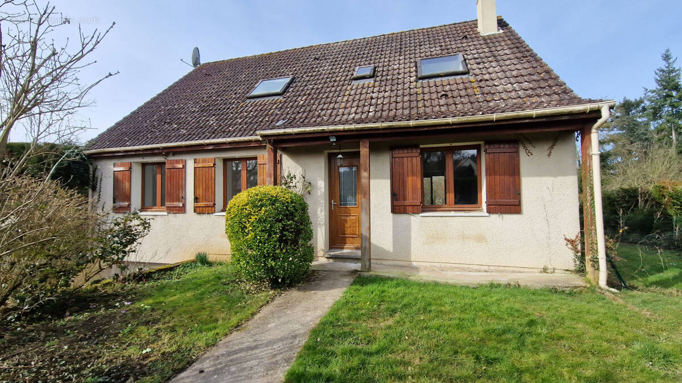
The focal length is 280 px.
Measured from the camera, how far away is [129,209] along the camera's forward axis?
7.48 m

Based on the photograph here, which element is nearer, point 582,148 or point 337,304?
point 337,304

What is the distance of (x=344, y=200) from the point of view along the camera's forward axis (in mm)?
6531

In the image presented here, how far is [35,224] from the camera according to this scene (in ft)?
11.6

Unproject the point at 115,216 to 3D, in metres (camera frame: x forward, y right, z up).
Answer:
(7.57, -6.17, -0.68)

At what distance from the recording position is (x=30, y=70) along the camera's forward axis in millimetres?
2070

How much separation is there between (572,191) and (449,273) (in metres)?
2.69

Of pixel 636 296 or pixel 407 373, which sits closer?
pixel 407 373

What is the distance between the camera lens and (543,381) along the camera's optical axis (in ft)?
7.41

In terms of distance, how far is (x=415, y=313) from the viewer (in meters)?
3.47

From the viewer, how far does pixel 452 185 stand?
5.80m

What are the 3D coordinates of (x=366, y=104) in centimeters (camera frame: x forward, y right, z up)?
(623, 58, 197)

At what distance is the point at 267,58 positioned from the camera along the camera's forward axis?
35.1 ft

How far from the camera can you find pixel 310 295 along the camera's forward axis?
4.24 m

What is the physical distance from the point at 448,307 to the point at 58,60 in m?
4.75

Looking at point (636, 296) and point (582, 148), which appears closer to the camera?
point (636, 296)

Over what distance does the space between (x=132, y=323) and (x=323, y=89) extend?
6.26 metres

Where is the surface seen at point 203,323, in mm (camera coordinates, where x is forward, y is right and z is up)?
(3463, -1720, -1653)

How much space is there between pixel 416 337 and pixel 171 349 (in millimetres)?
2550

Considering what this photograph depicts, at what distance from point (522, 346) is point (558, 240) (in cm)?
329

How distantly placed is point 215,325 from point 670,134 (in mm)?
33670

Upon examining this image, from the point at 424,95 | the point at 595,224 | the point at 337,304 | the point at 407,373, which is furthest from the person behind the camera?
the point at 424,95

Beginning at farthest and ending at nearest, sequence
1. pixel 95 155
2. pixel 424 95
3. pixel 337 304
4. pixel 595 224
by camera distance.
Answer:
pixel 95 155 → pixel 424 95 → pixel 595 224 → pixel 337 304
